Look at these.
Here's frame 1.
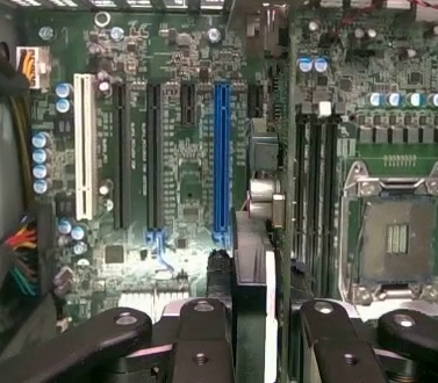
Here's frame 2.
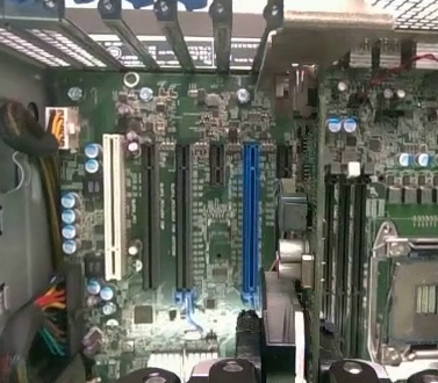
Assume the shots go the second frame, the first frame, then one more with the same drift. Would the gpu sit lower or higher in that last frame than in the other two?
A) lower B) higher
B
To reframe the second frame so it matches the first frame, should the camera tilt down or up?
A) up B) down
B
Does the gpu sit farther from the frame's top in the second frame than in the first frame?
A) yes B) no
A
